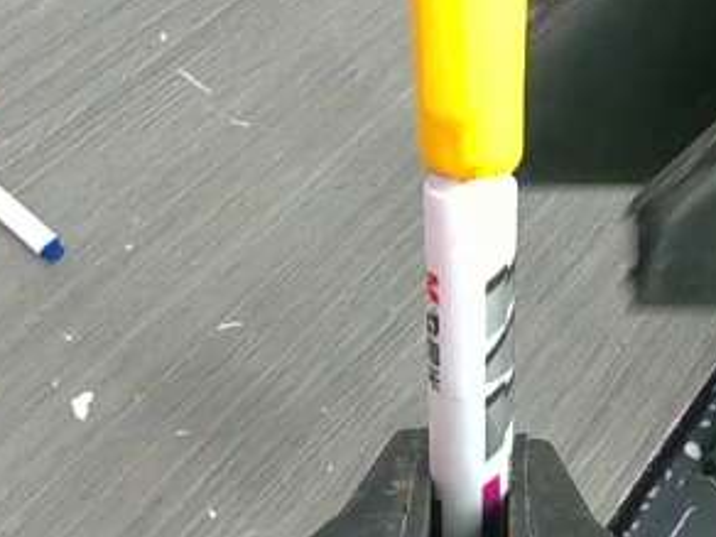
Checking: how far is the point at (x=540, y=508) from my camera right now in centimeters? No need to be exact. Just the number.
11

Estimate how far from the lens the point at (x=486, y=449) is. I need it in centimeters. No need to be exact. Just the number.
11

Which sits in front relative to the camera, the point at (x=351, y=143) or the point at (x=449, y=476)?
point at (x=449, y=476)

how far the point at (x=540, y=508) from the point at (x=486, y=449)
I need it in centimeters. No need to be exact. Just the number.
1

Which is at a greater distance from the camera, the point at (x=626, y=371) or the point at (x=62, y=445)?
point at (x=626, y=371)

I'm wondering how far the point at (x=626, y=371) is from the point at (x=87, y=150). I need it in centimeters. No need to be exact. Just the number.
26

How far are the point at (x=62, y=445) and the point at (x=449, y=476) from each other in centimeters? No need to be exact. Just the number.
28

